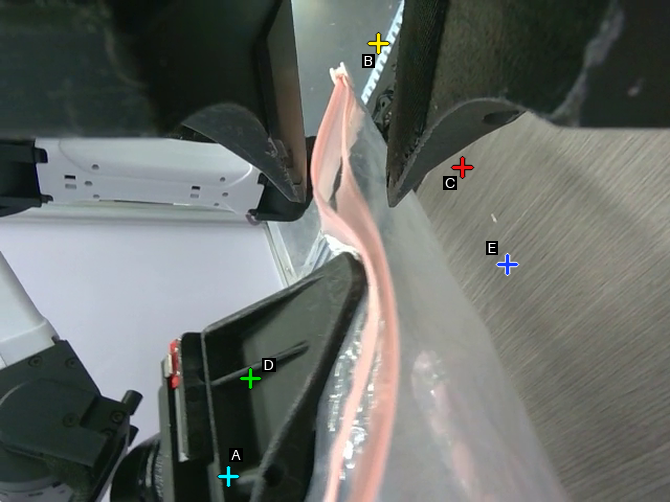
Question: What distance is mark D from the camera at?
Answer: 17.2cm

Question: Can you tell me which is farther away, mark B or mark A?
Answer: Mark B

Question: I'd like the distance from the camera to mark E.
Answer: 33.7cm

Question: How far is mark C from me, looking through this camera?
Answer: 38.1cm

